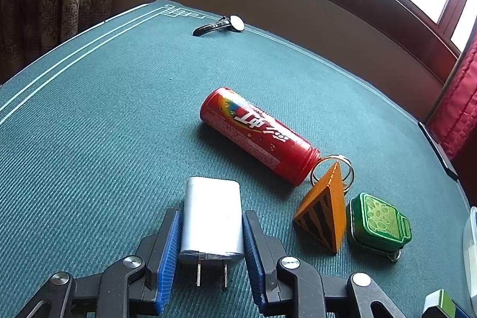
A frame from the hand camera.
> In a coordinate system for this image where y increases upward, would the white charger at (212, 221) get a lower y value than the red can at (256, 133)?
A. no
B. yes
B. yes
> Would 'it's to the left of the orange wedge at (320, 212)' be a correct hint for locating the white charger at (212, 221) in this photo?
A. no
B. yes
B. yes
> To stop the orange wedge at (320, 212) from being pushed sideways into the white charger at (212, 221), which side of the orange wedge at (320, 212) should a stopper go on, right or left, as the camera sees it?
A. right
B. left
B. left
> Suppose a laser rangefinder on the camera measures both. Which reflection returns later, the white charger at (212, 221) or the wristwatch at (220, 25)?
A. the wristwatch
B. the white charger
A. the wristwatch
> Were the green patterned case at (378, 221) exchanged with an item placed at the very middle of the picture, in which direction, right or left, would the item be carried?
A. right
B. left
A. right
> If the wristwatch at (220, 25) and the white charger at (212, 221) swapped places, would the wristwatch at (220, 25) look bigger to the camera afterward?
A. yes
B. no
A. yes
